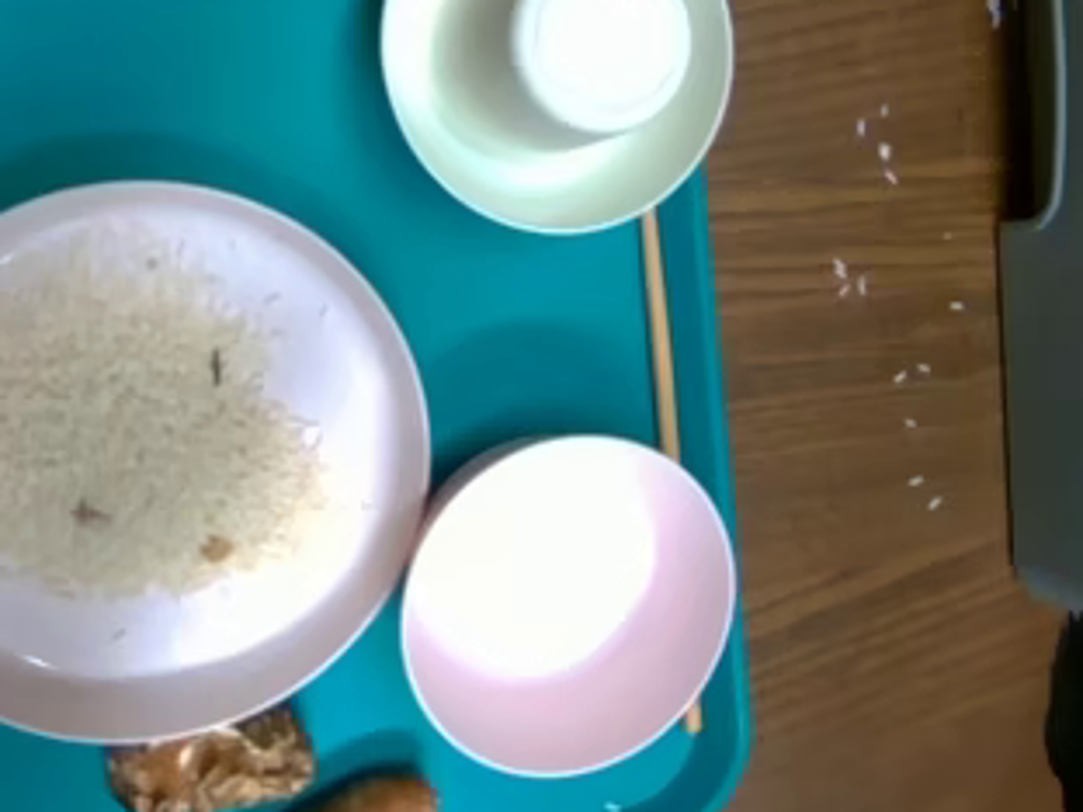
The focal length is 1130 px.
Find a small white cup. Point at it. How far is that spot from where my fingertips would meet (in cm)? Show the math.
Where the fingertips would meet: at (506, 649), depth ≈ 9.5 cm
Small white cup: at (602, 15), depth ≈ 32.6 cm
Ahead = object depth - fingertip depth = 32.6 - 9.5 = 23.1 cm
Right of the fingertips ≈ 2.5 cm
Down from the fingertips ≈ -10.1 cm
Straight-line distance = sqrt(ahead^2 + right^2 + down^2) = sqrt(23.1^2 + 2.5^2 + (-10.1)^2) = 25.3 cm
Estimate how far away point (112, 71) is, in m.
0.37
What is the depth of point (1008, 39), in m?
0.47
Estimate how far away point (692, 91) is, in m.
0.38
